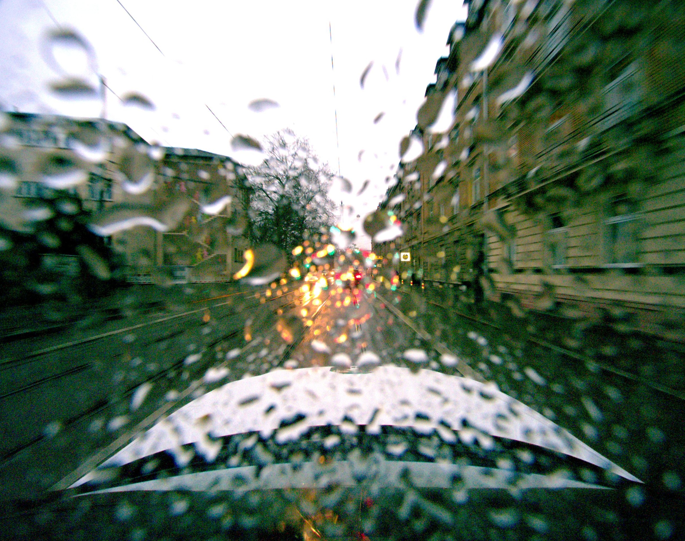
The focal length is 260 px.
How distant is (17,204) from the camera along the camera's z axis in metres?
21.0

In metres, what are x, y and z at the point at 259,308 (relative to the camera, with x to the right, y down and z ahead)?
(-3.63, 1.60, 10.60)

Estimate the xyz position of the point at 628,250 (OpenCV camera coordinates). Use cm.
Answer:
(769, -51, 702)

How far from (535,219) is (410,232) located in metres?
20.1

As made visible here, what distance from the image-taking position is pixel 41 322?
7495 millimetres

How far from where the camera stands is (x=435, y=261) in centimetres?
2071

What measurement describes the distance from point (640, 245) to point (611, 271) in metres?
0.95

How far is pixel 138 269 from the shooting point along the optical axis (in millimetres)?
23195

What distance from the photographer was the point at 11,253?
44.9 feet

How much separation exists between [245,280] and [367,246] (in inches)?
817

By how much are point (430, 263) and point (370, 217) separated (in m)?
23.8

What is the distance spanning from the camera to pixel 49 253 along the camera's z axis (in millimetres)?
12462

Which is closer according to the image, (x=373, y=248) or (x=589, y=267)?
(x=589, y=267)

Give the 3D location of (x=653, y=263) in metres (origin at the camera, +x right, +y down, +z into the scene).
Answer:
(6.98, -0.13, 5.84)

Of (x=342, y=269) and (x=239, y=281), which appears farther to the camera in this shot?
(x=239, y=281)

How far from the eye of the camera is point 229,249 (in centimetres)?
2872

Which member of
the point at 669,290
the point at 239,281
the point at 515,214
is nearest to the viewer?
the point at 669,290

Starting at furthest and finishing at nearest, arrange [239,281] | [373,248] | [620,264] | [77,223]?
[373,248], [239,281], [77,223], [620,264]

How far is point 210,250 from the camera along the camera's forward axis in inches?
1128

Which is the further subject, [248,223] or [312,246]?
[312,246]

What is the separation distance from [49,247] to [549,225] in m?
21.9

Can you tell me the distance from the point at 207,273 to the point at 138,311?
6.43 metres

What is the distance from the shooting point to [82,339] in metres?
5.78
